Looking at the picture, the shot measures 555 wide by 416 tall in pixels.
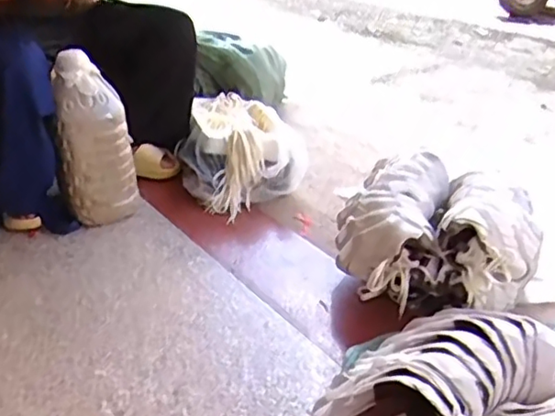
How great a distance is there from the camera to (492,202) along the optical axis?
4.131ft

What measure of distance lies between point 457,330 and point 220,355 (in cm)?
43.9

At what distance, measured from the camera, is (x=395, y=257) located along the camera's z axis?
1.191 meters

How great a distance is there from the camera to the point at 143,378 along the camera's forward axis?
1.100 m

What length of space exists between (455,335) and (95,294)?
0.744 m

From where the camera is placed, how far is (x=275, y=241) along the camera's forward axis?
1582 millimetres

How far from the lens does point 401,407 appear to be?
0.916m

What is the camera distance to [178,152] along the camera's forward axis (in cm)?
178.0

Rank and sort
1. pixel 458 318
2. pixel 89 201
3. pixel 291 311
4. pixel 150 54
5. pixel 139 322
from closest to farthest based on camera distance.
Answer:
pixel 458 318 < pixel 139 322 < pixel 291 311 < pixel 89 201 < pixel 150 54

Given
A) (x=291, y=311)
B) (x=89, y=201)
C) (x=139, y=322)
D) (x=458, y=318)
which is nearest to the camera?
(x=458, y=318)

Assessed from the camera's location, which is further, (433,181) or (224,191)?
(224,191)

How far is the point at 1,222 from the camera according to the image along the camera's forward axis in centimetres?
150.5

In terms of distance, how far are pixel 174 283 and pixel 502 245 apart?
27.45 inches

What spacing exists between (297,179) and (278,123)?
18.5 cm

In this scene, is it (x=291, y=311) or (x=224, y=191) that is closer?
(x=291, y=311)

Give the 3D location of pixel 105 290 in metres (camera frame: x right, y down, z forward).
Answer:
(-0.374, 0.180, 1.307)

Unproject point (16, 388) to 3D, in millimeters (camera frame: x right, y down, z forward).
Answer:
(-466, 321, 1070)

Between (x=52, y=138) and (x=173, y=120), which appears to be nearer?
(x=52, y=138)

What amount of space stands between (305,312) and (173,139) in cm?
74.2

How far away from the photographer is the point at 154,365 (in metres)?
1.131

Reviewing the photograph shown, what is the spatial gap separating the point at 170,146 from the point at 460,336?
1094mm

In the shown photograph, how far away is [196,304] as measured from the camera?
1293 mm

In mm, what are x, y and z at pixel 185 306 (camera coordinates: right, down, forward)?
(-195, 210, 1284)
